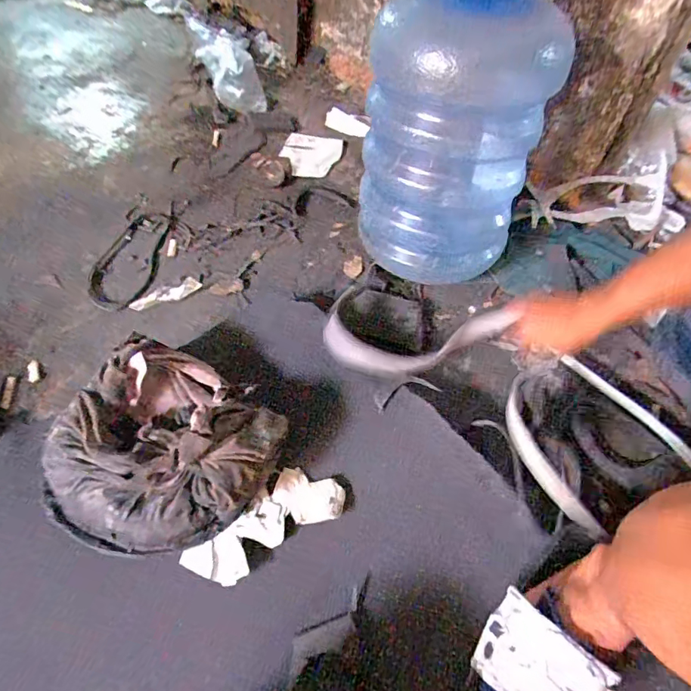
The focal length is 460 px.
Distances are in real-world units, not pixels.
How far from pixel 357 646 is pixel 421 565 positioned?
4.06 inches

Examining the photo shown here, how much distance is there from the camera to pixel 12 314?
0.70 metres

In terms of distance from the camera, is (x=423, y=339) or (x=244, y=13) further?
(x=244, y=13)

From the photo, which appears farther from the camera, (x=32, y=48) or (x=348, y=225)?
(x=32, y=48)

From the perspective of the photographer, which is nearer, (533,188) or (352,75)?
(533,188)

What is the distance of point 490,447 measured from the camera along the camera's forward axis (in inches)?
22.22

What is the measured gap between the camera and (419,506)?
1.769 ft

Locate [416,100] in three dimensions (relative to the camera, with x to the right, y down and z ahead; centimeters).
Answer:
(8.5, -29.4, 55.2)

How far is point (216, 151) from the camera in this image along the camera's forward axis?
103.5cm

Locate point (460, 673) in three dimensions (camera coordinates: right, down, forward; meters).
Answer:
(0.110, 0.314, 0.441)

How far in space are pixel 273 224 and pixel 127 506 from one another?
22.38 inches

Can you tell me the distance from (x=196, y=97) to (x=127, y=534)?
1088 millimetres

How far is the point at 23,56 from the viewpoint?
1.26 meters

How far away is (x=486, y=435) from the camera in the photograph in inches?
22.53

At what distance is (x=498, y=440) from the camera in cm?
56.7

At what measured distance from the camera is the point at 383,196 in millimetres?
701

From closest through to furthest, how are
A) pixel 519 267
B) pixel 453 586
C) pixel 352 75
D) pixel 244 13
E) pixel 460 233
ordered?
pixel 453 586, pixel 460 233, pixel 519 267, pixel 352 75, pixel 244 13

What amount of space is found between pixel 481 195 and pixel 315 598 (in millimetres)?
546

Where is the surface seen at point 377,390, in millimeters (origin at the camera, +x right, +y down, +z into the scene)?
(43, 60, 611)

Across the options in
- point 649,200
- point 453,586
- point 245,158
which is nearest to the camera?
point 453,586

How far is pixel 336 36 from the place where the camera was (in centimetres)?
122.9

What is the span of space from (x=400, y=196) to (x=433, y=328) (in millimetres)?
208

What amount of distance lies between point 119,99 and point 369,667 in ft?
4.27
